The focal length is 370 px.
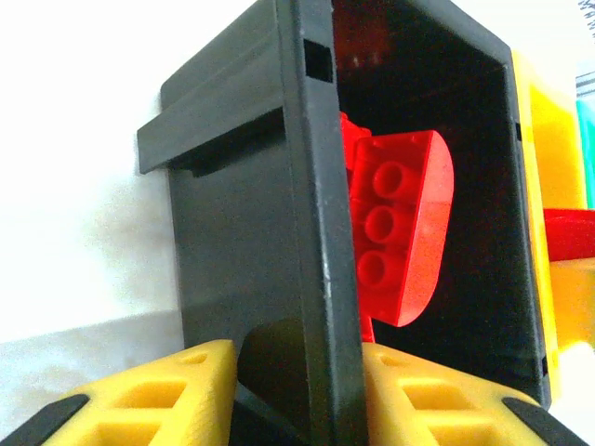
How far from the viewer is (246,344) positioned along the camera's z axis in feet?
0.291

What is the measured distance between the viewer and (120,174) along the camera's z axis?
11.7cm

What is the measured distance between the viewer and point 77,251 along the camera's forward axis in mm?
107

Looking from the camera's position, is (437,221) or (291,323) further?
(437,221)

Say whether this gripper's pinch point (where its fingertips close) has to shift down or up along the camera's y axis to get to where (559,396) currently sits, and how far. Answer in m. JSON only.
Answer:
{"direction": "down", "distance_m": 0.036}

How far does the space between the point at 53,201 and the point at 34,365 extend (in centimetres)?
4.5

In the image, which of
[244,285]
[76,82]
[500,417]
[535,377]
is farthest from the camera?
[535,377]

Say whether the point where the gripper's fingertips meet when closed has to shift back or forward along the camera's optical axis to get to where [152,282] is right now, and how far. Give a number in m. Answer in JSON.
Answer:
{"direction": "forward", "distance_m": 0.028}

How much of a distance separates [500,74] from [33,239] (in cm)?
16.6

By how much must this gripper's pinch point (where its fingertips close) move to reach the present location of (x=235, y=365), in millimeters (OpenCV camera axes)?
(-15, 2, 1)

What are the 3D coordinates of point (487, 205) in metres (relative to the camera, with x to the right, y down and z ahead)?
(0.078, -0.008, 0.145)

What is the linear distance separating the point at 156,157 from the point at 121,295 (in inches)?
1.77

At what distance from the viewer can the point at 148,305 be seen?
119mm

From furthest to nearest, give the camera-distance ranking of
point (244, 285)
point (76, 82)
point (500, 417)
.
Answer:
point (76, 82) → point (244, 285) → point (500, 417)

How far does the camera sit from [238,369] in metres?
0.092

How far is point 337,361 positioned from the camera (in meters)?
0.060

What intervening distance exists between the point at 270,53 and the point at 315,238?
0.125 feet

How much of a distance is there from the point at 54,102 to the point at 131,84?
0.082ft

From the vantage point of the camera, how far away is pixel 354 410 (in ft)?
0.205

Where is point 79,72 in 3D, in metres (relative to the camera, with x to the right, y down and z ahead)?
(-0.065, -0.047, 0.111)

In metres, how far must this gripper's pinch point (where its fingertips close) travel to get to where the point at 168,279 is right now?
0.055

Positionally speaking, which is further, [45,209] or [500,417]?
[45,209]

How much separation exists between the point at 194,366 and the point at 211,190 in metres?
0.045

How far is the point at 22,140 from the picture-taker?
100 millimetres

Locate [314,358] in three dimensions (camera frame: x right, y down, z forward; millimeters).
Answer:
(4, 22, 61)

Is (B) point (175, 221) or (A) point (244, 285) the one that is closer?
(A) point (244, 285)

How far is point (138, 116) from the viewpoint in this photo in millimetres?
122
